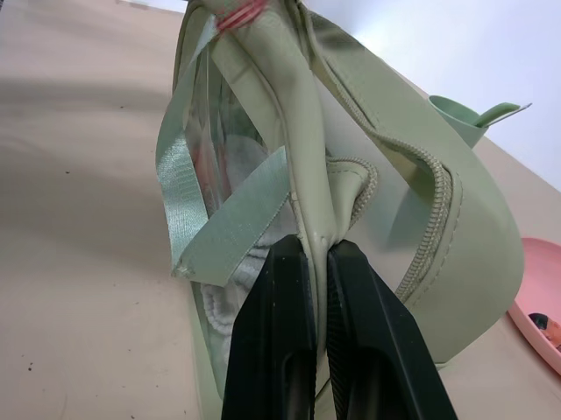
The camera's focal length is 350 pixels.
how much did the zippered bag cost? can't tell from the photo
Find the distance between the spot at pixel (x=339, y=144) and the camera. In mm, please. 114
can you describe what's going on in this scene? a black gripper is pinching the edge of a soft pale green bag with a zipper and some see-through panels. the bag is above a light beige surface with a few dark specks on it. off to the right there's a green container with something sticking out of it and part of a pink dish.
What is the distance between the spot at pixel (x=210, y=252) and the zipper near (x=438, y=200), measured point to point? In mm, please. 80
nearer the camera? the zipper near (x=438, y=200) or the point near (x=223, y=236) zipper
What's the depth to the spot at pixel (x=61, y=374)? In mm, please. 166
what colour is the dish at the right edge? it's pink.
